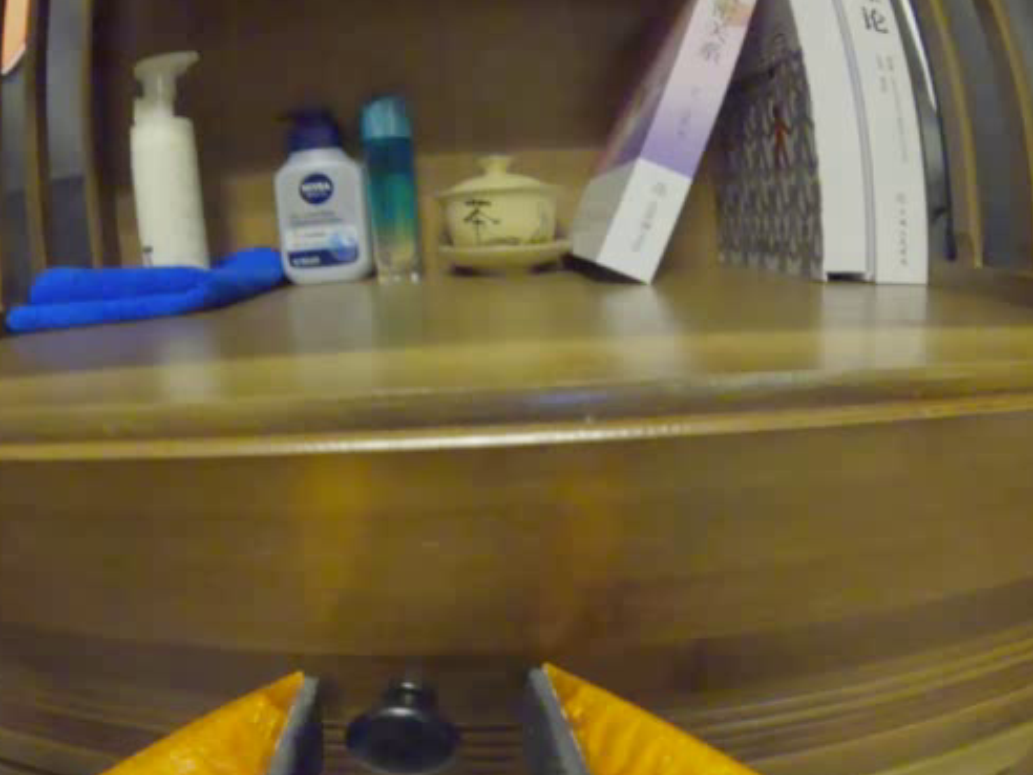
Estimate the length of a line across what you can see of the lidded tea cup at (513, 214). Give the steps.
True size ≈ 7.1 cm
Edges: (442, 218), (557, 212)
Size in pixels = √((557 - 442)² + (218 - 212)²) = 115 px
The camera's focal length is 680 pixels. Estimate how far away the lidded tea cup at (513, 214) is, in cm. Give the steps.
Distance from the camera = focal length · true size / size in pixels = 680 · 7.1 / 115 = 42.0 cm
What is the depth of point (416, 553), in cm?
13.8
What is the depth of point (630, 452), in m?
0.129
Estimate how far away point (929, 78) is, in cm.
23.0
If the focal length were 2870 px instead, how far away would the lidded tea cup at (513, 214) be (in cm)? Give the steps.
Distance from the camera = focal length · true size / size in pixels = 2870 · 7.1 / 115 = 177.2 cm
